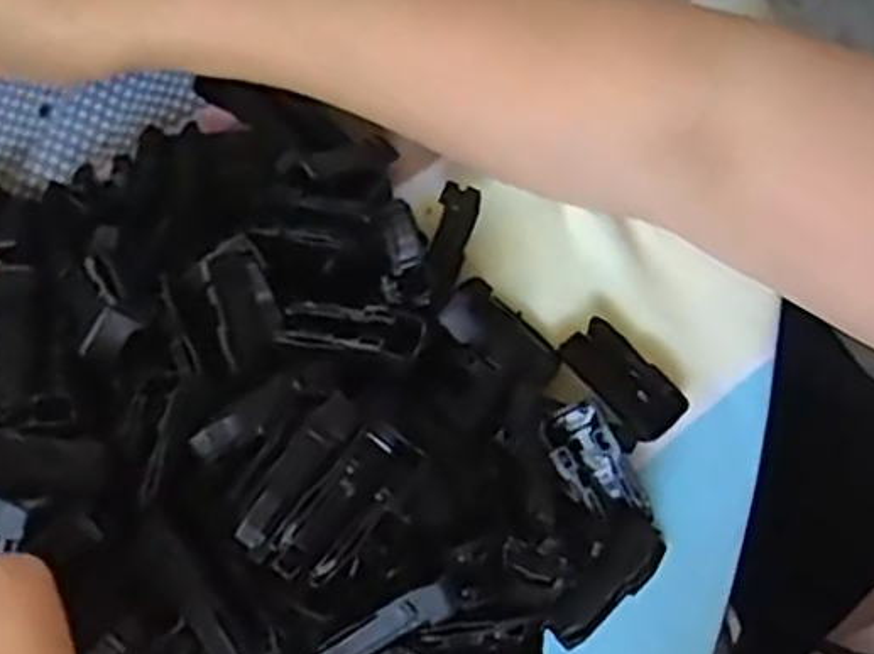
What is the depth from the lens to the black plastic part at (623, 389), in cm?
34.7
